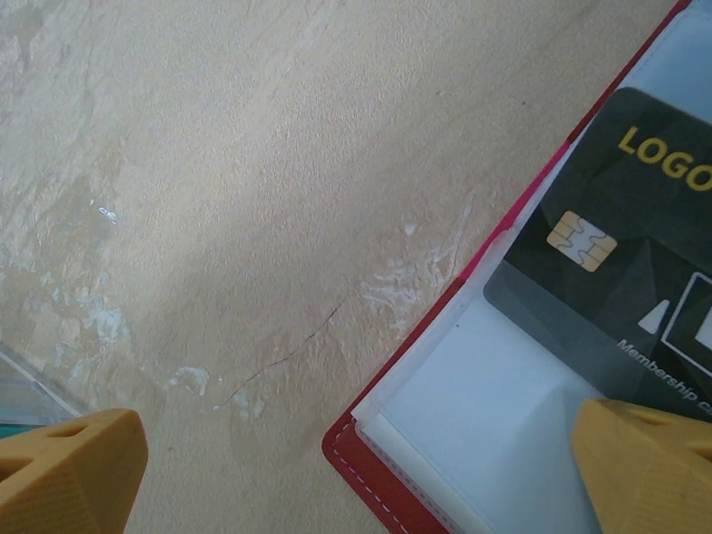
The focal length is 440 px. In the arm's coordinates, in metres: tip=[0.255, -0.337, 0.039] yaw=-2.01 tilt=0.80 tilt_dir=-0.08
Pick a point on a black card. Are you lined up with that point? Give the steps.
Black card: at (634, 256)
Going straight down, the gripper lands at: (376, 418)
Offset right in the picture ≈ 0.059 m
Offset up in the picture ≈ 0.033 m
Picture right, in the arm's axes = (cos(yaw), sin(yaw)) = (cos(-2.01), sin(-2.01)) = (-0.425, -0.905)
Picture up, in the arm's axes = (-sin(yaw), cos(yaw)) = (0.905, -0.425)
Move = offset right * picture right + offset up * picture up = 0.059 * (-0.425, -0.905) + 0.033 * (0.905, -0.425) = (0.005, -0.067) m
Target = tip + move = (0.255, -0.337) + (0.005, -0.067) = (0.260, -0.404) m
Distance to move = sqrt(0.005^2 + (-0.067)^2) = 0.067 m
Lined up (within 0.02 m)? 0.067 >= 0.02, so no
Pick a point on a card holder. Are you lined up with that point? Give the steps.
Card holder: at (467, 423)
Going straight down, the gripper lands at: (376, 418)
Offset right in the picture ≈ 0.022 m
Offset up in the picture ≈ -0.001 m
Picture right, in the arm's axes = (cos(yaw), sin(yaw)) = (cos(-2.01), sin(-2.01)) = (-0.425, -0.905)
Picture up, in the arm's axes = (-sin(yaw), cos(yaw)) = (0.905, -0.425)
Move = offset right * picture right + offset up * picture up = 0.022 * (-0.425, -0.905) + (-0.001) * (0.905, -0.425) = (-0.010, -0.019) m
Target = tip + move = (0.255, -0.337) + (-0.010, -0.019) = (0.245, -0.356) m
Distance to move = sqrt((-0.010)^2 + (-0.019)^2) = 0.021 m
Lined up (within 0.02 m)? 0.021 >= 0.02, so no
